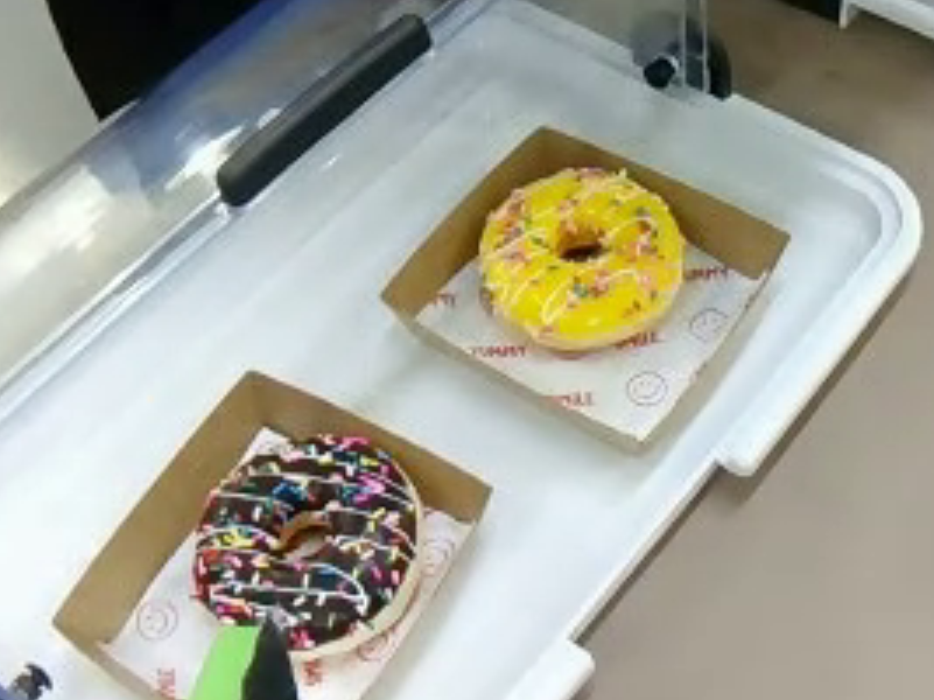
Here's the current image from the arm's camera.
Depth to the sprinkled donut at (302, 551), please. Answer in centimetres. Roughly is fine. 47
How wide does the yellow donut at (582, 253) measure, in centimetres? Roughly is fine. 9
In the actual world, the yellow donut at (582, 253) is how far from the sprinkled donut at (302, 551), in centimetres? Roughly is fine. 19
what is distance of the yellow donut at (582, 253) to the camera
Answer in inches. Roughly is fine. 23
